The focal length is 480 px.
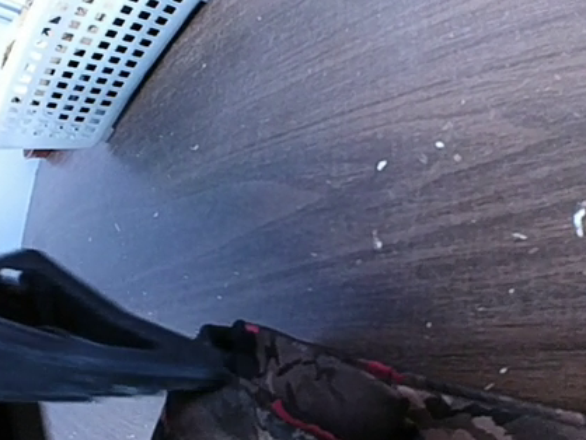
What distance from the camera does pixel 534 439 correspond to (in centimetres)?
8.4

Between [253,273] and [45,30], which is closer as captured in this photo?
[253,273]

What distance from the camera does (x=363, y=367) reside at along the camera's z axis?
0.428 feet

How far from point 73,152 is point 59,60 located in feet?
0.714

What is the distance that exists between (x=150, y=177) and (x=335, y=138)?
15.7cm

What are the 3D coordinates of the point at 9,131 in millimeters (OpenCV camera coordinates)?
(-213, -70, 312)

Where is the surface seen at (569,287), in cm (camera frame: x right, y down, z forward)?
(6.4, 1.5, 9.6)

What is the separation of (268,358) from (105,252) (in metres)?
0.253

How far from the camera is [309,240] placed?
0.545ft

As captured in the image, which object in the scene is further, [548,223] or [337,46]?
[337,46]

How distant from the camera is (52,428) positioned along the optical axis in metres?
0.353

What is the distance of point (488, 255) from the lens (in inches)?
4.49

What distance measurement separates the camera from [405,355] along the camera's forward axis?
125 mm

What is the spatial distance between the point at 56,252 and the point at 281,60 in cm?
34.3

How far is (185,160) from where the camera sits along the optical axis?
0.839 ft

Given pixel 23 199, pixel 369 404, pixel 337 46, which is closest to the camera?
pixel 369 404

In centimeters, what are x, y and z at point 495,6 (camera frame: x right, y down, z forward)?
(6.2, -6.9, 13.1)

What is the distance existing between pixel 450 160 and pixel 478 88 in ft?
0.077

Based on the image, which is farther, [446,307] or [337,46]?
[337,46]

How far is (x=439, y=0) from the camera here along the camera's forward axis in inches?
5.86

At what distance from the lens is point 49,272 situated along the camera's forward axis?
122 mm

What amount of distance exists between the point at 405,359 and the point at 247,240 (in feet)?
0.296

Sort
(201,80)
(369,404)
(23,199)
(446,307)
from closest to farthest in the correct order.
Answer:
(369,404), (446,307), (201,80), (23,199)
